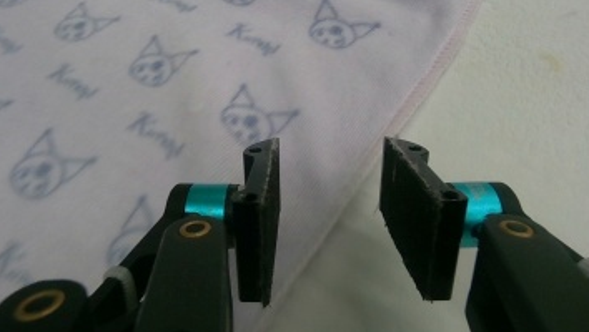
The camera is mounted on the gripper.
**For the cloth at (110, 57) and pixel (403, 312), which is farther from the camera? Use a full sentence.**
Between the cloth at (110, 57) and pixel (403, 312), the one lying at greater depth is the cloth at (110, 57).

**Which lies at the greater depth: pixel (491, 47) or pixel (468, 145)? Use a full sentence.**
When pixel (491, 47) and pixel (468, 145) are compared by camera distance, the farther is pixel (491, 47).

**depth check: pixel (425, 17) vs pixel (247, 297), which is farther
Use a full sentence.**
From the camera's viewpoint, the farther of pixel (425, 17) and pixel (247, 297) is pixel (425, 17).

